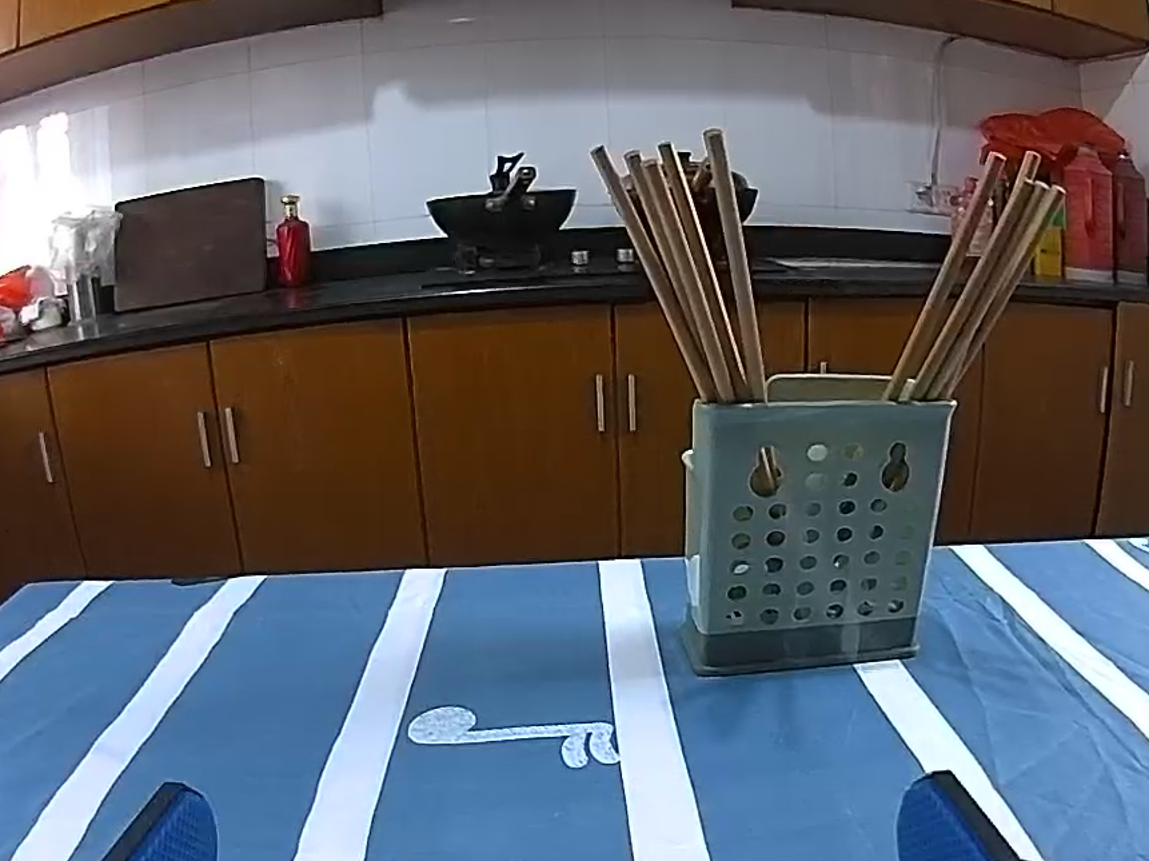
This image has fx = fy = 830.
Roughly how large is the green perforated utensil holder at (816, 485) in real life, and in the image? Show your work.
Real span ≈ 15.7 cm
Edge pixels: (818, 374), (818, 665)
Apparent span = 665 − 374 = 291 px
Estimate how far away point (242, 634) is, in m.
0.485
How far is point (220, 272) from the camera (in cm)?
185.3
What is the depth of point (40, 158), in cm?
175.4
